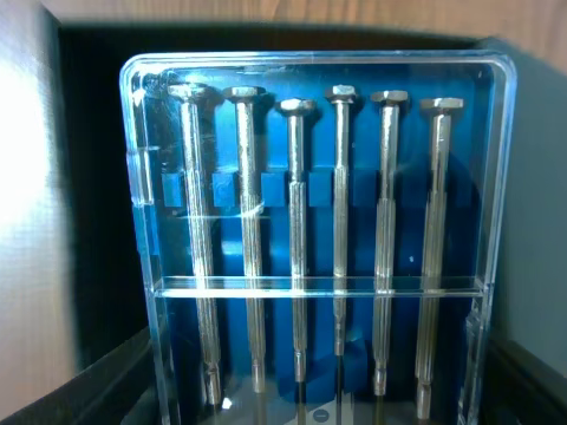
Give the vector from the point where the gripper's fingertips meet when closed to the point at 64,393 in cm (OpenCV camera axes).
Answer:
(-4.2, -0.6, -3.2)

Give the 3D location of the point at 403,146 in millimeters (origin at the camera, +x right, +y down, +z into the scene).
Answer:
(26, -14, 81)

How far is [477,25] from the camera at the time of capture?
264 millimetres

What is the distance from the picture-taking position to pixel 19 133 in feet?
0.677

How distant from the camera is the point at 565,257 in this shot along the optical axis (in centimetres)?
28.6

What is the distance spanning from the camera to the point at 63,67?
20.9 cm

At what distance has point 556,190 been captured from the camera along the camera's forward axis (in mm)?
282

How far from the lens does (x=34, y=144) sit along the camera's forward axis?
0.208 m

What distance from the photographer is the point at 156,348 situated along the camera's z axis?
8.3 centimetres

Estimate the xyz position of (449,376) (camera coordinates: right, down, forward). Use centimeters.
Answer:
(3.9, 3.8, 8.6)

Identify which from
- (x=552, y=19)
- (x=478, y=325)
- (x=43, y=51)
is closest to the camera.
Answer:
(x=478, y=325)

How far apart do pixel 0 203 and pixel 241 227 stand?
7.13 inches

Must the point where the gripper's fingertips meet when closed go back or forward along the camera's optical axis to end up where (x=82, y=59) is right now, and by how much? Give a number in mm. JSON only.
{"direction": "forward", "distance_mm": 116}

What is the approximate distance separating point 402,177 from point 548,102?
0.277 metres

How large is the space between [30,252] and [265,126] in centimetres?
18.5

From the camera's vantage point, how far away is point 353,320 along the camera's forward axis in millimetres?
87

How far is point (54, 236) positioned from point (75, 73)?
0.087 meters

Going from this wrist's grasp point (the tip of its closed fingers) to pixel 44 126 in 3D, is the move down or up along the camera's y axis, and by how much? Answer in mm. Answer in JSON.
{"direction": "up", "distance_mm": 79}

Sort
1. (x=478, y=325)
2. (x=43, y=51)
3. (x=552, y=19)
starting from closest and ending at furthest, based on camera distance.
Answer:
(x=478, y=325) < (x=43, y=51) < (x=552, y=19)

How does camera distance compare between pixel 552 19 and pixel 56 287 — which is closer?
pixel 56 287

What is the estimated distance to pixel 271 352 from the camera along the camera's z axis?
0.090m

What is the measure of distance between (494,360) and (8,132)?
0.235m

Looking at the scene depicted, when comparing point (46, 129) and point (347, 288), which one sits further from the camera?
point (46, 129)

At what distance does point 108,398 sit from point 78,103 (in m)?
0.186

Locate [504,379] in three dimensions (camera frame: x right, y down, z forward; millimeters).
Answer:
(42, 31, 68)

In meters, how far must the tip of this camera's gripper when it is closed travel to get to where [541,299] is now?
0.272

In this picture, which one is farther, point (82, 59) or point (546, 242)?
point (546, 242)
